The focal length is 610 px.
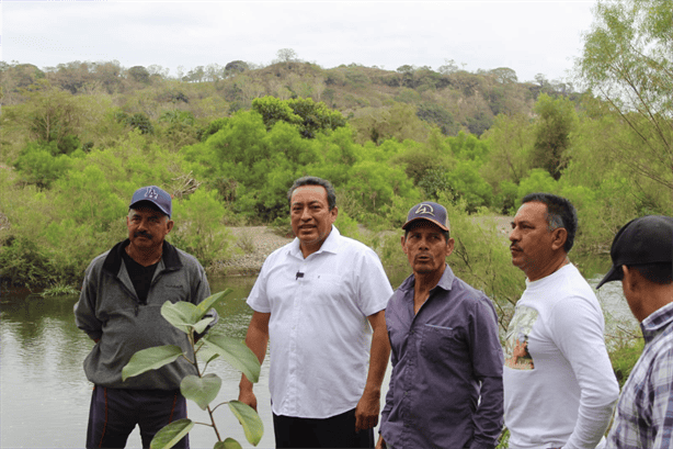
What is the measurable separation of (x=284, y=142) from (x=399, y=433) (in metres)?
30.6

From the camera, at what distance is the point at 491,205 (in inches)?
1388

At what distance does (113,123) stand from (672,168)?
107ft

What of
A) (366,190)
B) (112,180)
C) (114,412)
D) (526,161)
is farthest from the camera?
(526,161)

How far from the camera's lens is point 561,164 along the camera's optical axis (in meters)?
31.1

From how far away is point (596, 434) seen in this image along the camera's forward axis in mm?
1603

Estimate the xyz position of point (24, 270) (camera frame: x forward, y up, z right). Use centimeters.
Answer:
(1800, -135, -917)

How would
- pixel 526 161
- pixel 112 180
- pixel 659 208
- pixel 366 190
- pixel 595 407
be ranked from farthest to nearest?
pixel 526 161 → pixel 366 190 → pixel 112 180 → pixel 659 208 → pixel 595 407

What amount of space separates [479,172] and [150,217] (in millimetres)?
38474

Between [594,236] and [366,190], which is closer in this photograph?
[594,236]

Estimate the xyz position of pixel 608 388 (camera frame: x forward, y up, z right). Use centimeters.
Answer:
(165, -44, 73)

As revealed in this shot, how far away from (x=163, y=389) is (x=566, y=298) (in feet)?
5.42

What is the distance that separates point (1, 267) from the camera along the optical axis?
17.8 m

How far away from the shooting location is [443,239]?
7.53 feet

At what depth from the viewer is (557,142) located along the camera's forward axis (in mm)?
36625

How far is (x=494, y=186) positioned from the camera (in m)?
38.7

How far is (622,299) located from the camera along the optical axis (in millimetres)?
15211

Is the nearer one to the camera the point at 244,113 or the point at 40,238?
the point at 40,238

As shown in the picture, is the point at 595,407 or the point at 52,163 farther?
the point at 52,163

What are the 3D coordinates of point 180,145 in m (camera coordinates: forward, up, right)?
(39.19, 5.05, -10.00)

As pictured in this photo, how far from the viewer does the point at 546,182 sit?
1254 inches

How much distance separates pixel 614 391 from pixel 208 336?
3.66 ft

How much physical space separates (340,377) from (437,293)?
0.62 meters
